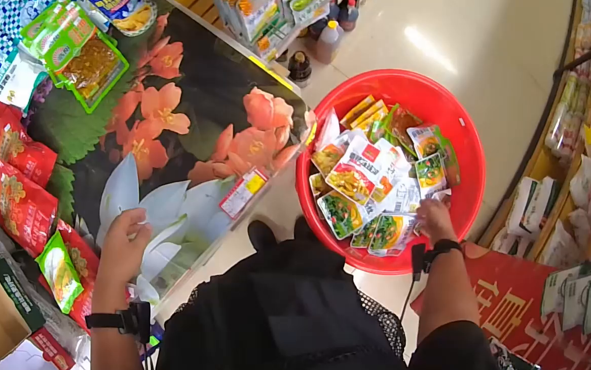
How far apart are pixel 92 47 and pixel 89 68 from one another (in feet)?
0.161

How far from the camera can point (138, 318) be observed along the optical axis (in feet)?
1.333

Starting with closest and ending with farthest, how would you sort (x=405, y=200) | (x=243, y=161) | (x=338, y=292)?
1. (x=338, y=292)
2. (x=243, y=161)
3. (x=405, y=200)

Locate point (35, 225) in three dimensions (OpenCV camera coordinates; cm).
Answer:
(-56.2, 10.8, 50.7)

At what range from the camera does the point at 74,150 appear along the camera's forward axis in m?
0.555

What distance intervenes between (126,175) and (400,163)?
2.190 feet

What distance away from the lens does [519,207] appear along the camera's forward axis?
1.161m

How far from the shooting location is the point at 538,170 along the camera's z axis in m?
1.273

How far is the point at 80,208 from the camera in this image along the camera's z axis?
1.793 feet

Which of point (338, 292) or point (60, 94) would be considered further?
point (60, 94)

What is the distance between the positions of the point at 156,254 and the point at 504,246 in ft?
4.573

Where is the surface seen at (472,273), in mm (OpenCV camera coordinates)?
(776, 397, 1161)

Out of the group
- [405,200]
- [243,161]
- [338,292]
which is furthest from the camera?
[405,200]

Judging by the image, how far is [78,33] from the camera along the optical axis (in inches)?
19.94

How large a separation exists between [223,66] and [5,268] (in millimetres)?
662

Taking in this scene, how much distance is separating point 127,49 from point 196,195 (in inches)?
14.47

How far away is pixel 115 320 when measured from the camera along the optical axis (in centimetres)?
35.7

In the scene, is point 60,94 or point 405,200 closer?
point 60,94

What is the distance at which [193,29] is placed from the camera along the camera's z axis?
1.794 ft

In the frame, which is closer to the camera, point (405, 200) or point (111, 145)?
point (111, 145)

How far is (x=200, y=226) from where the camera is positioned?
1.763 ft

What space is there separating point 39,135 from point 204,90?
45.7 cm

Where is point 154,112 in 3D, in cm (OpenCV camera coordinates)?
(-27.1, -13.8, 54.8)
